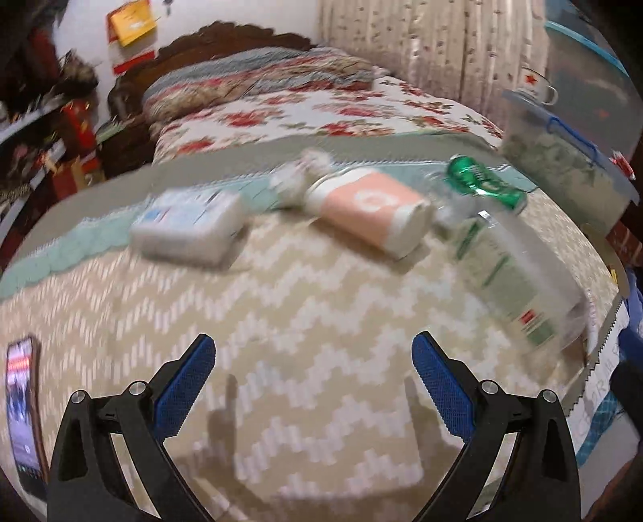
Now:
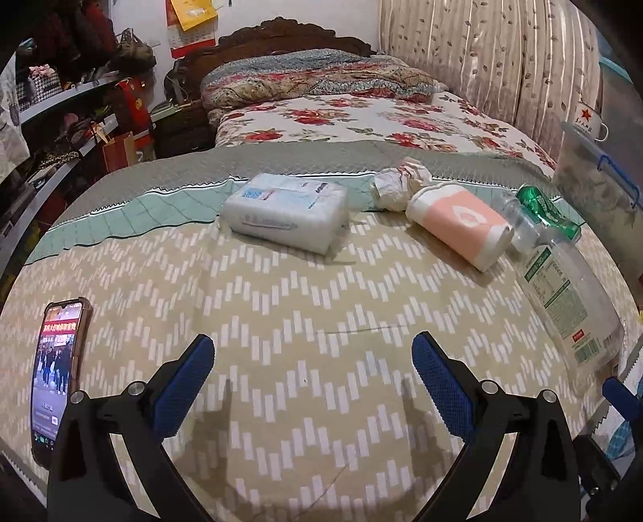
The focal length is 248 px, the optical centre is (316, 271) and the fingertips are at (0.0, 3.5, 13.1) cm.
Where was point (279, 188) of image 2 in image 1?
[175, 205]
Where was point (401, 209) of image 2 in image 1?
[301, 204]
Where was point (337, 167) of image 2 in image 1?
[249, 170]
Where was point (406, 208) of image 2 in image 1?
[304, 202]
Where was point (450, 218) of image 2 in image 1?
[349, 205]
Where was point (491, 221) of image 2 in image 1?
[402, 201]
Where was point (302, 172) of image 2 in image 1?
[210, 181]
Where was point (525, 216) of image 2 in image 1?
[452, 189]
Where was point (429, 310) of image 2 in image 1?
[329, 309]
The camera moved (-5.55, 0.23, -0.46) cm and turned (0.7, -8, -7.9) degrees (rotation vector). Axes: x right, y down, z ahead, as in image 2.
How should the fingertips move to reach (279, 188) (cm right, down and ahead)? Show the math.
In image 1: (175, 205)
Lens distortion: too large to triangulate
Depth by eye ≈ 21.2 cm
Right of the camera ≈ -3.3 cm
Down from the camera ≈ -7.4 cm
Offset = (right, down, depth) - fingertips = (-3.3, -7.4, 21.2) - (0.0, 3.5, 13.1) = (-3.3, -10.9, 8.1) cm
Between the fingers? no
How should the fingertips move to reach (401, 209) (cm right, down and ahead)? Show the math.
In image 1: (301, 204)
Lens distortion: too large to triangulate
Depth by eye ≈ 22.2 cm
Right of the camera ≈ 8.1 cm
Down from the camera ≈ -5.9 cm
Offset = (right, down, depth) - fingertips = (8.1, -5.9, 22.2) - (0.0, 3.5, 13.1) = (8.1, -9.4, 9.1) cm
Between the fingers? no
